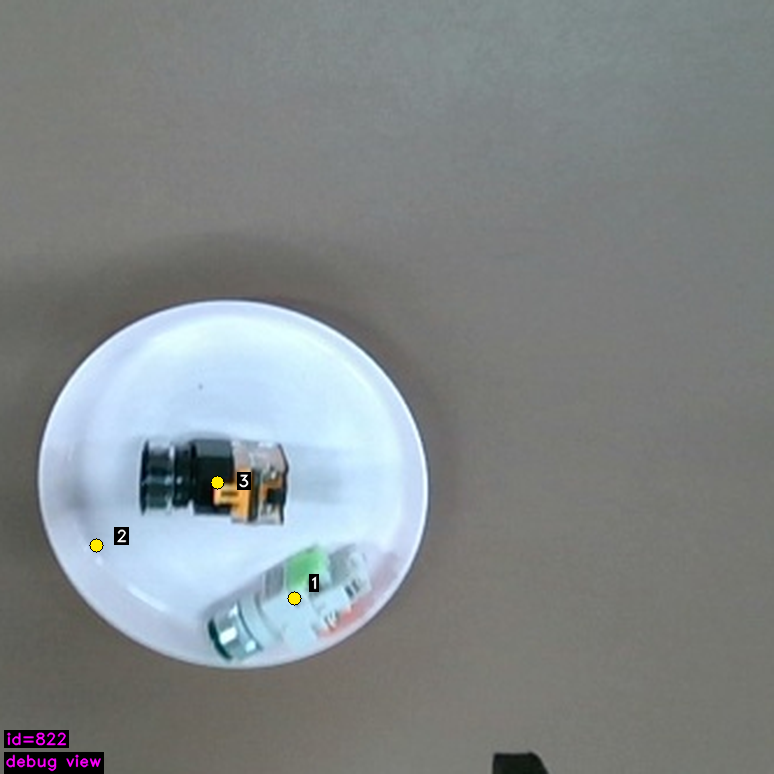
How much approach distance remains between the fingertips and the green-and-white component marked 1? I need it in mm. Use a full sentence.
Ignoring sideways offset, the green-and-white component marked 1 is ahead of the fingertips along the gripper's axis by 256 millimetres.
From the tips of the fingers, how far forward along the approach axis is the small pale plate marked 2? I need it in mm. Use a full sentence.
The gripper's remaining advance to be level with the small pale plate marked 2 is 285 millimetres.
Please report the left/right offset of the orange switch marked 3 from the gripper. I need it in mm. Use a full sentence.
The left/right displacement of the orange switch marked 3 relative to the tool tip is 18 millimetres to the left.
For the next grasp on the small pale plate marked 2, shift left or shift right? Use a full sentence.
For alignment with the small pale plate marked 2, the direction of travel is left.
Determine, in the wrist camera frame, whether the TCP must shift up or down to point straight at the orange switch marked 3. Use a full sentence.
The gripper, to aim squarely at the orange switch marked 3, must move in the image up.
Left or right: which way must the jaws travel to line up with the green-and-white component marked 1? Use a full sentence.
With respect to the fingers, the green-and-white component marked 1 is located on the right.
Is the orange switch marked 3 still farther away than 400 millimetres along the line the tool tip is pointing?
No.
